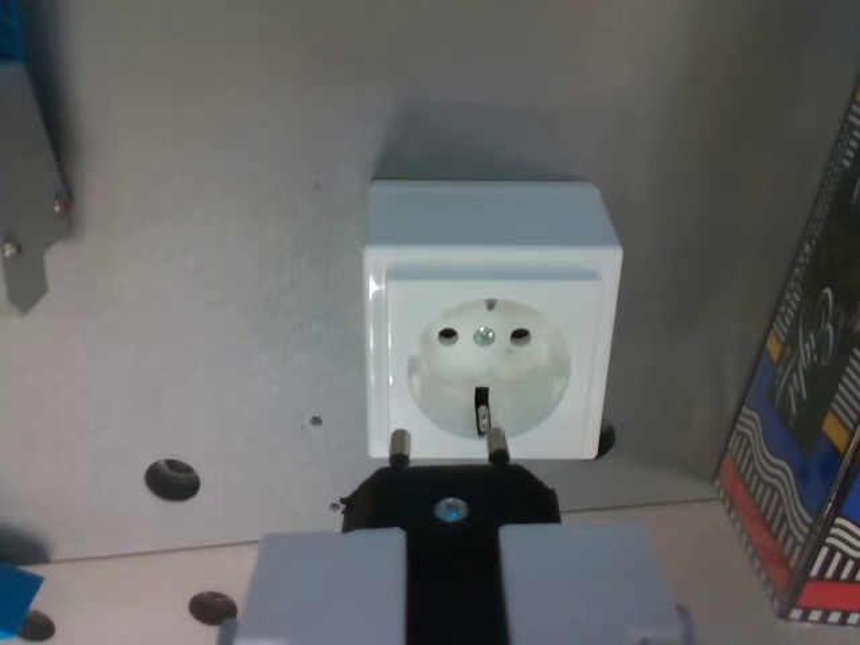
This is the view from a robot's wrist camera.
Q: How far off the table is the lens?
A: ~22.0 cm.
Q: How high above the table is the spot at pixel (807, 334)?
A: ~2.4 cm.
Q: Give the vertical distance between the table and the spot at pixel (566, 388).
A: ~4.8 cm.
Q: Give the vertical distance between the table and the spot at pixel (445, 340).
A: ~3.1 cm.
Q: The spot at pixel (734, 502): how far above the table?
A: ~1.9 cm.
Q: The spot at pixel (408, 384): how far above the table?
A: ~4.9 cm.
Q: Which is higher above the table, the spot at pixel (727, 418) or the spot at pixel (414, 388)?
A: The spot at pixel (414, 388).
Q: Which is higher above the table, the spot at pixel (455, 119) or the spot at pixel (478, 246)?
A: The spot at pixel (478, 246).
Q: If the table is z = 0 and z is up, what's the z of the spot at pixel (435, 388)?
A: ~4.1 cm.
